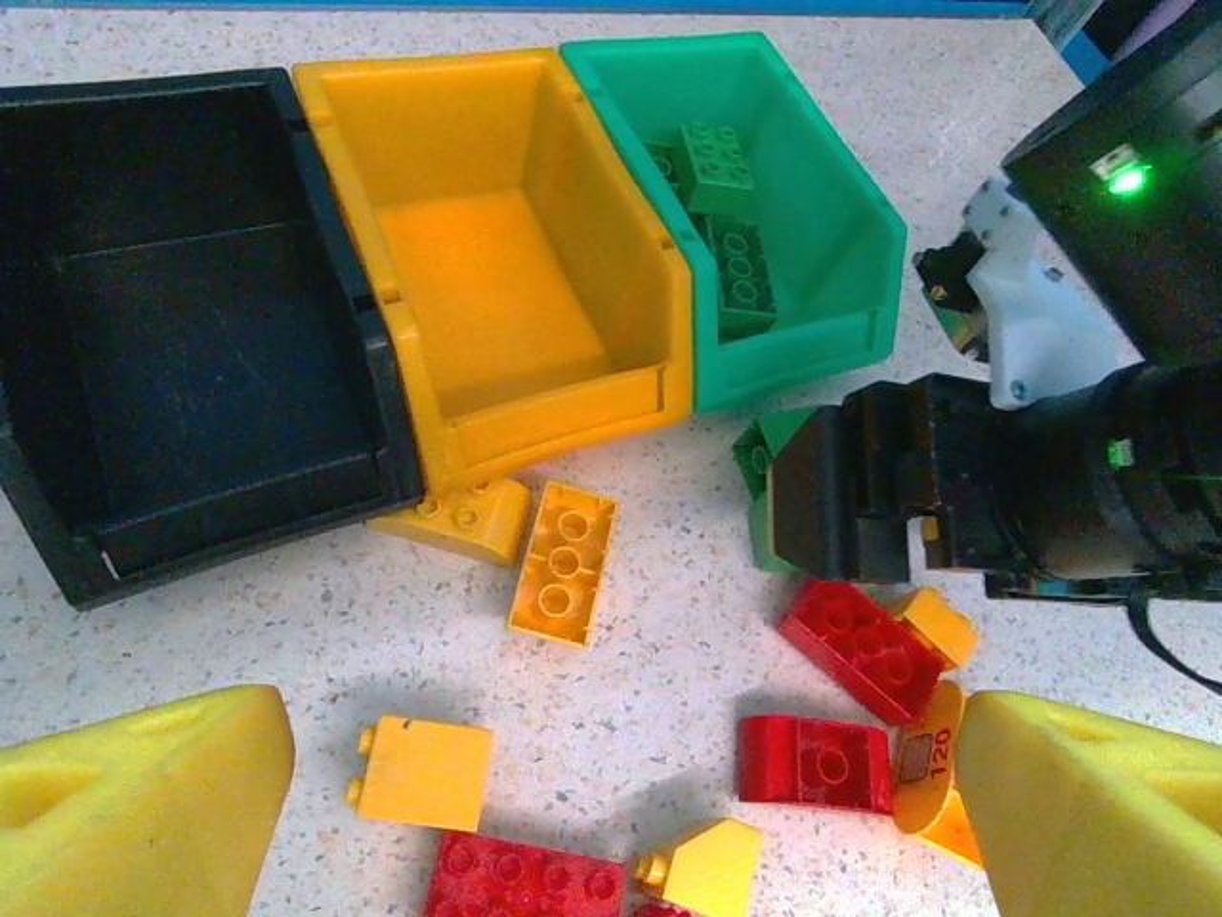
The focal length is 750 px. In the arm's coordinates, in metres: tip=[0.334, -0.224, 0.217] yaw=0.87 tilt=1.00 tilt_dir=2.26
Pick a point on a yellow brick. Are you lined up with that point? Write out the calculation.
Yellow brick: pixel (426, 772)
Where the gripper would land if it went straight down: (480, 812)
Gap right in the picture ~ -0.019 m
Gap up in the picture ~ 0.012 m
Picture right, in the arm's axes = (cos(yaw), sin(yaw)) = (cos(0.87), sin(0.87)) = (0.645, 0.764)
Picture up, in the arm's axes = (-sin(yaw), cos(yaw)) = (-0.764, 0.645)
Move = gap right * picture right + gap up * picture up = -0.019 * (0.645, 0.764) + 0.012 * (-0.764, 0.645) = (-0.021, -0.007) m
Goal = tip + move = (0.334, -0.224) + (-0.021, -0.007) = (0.313, -0.231) m
Length of the move = sqrt((-0.021)**2 + (-0.007)**2) = 0.022 m
Lined up (within 0.02 m)? 0.022 >= 0.02, so no
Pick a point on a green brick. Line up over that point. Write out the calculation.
Green brick: pixel (711, 163)
Where the gripper would land if it went straight down: (480, 812)
Gap right in the picture ~ 0.087 m
Gap up in the picture ~ 0.301 m
Picture right, in the arm's axes = (cos(yaw), sin(yaw)) = (cos(0.87), sin(0.87)) = (0.645, 0.764)
Picture up, in the arm's axes = (-sin(yaw), cos(yaw)) = (-0.764, 0.645)
Move = gap right * picture right + gap up * picture up = 0.087 * (0.645, 0.764) + 0.301 * (-0.764, 0.645) = (-0.174, 0.261) m
Goal = tip + move = (0.334, -0.224) + (-0.174, 0.261) = (0.160, 0.037) m
Length of the move = sqrt((-0.174)**2 + 0.261**2) = 0.314 m
Already lined up (within 0.02 m)? 0.314 >= 0.02, so no
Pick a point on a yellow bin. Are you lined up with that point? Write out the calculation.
Yellow bin: pixel (531, 281)
Where the gripper would land if it went straight down: (480, 812)
Gap right in the picture ~ 0.006 m
Gap up in the picture ~ 0.244 m
Picture right, in the arm's axes = (cos(yaw), sin(yaw)) = (cos(0.87), sin(0.87)) = (0.645, 0.764)
Picture up, in the arm's axes = (-sin(yaw), cos(yaw)) = (-0.764, 0.645)
Move = gap right * picture right + gap up * picture up = 0.006 * (0.645, 0.764) + 0.244 * (-0.764, 0.645) = (-0.183, 0.162) m
Goal = tip + move = (0.334, -0.224) + (-0.183, 0.162) = (0.151, -0.062) m
Length of the move = sqrt((-0.183)**2 + 0.162**2) = 0.244 m
Lined up (within 0.02 m)? 0.244 >= 0.02, so no
